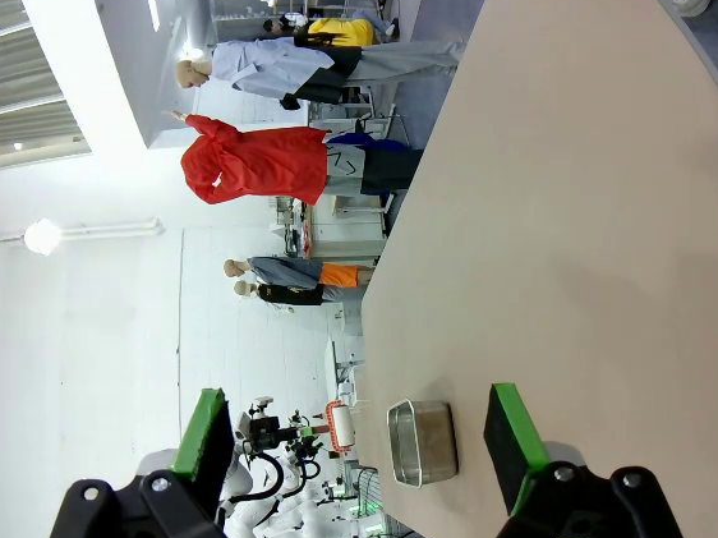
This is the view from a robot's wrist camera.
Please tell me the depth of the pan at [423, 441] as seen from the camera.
57.3cm.

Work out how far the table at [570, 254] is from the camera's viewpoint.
33.4cm.

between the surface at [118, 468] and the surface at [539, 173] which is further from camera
The surface at [118, 468].

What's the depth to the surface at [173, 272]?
558.4cm.

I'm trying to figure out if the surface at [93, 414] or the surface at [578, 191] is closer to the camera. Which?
The surface at [578, 191].

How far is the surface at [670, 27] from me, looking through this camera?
20.0cm.

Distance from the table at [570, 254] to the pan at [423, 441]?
34.6cm.

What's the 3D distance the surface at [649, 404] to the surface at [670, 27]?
23.1cm.

